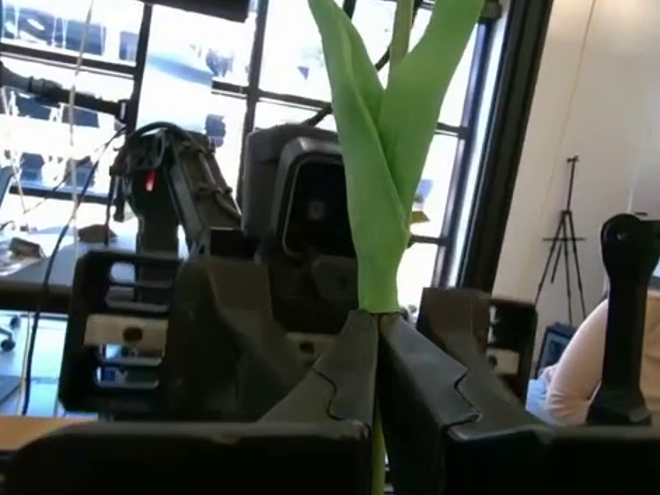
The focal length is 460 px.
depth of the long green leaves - 0.4 feet
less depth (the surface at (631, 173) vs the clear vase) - can't see any clear vase
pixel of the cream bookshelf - cream bookshelf not visible
